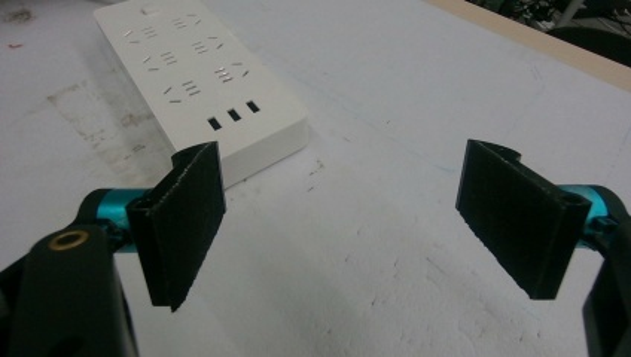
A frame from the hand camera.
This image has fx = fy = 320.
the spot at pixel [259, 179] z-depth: 21.8 centimeters
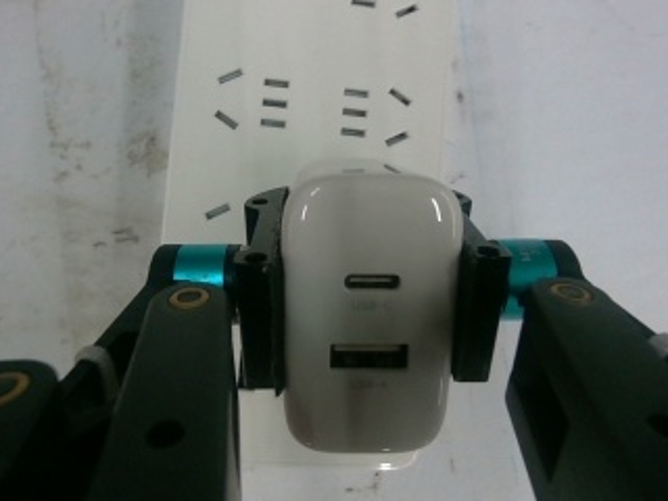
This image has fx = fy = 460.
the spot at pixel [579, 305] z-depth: 6.9 centimeters
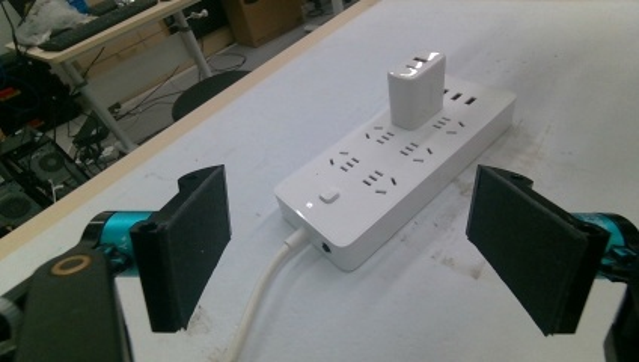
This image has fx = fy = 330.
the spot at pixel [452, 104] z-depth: 29.1 centimeters
